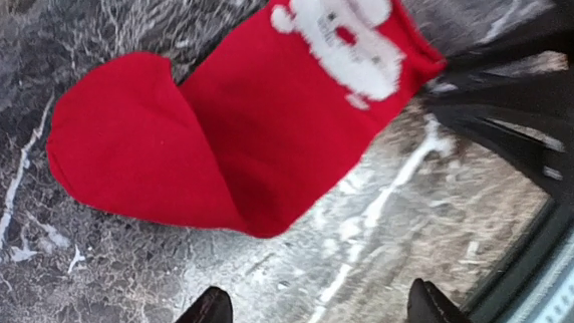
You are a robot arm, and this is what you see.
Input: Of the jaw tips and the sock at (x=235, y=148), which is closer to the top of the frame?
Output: The sock at (x=235, y=148).
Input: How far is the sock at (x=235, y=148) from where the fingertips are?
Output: 7.3 centimetres.
